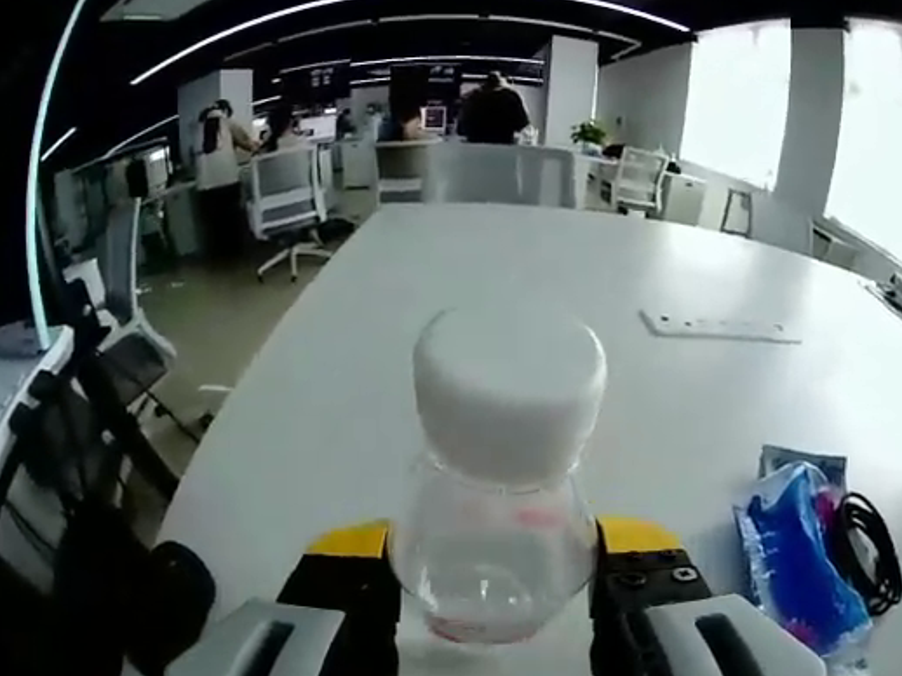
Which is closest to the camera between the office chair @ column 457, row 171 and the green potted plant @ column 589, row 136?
The office chair is closer to the camera.
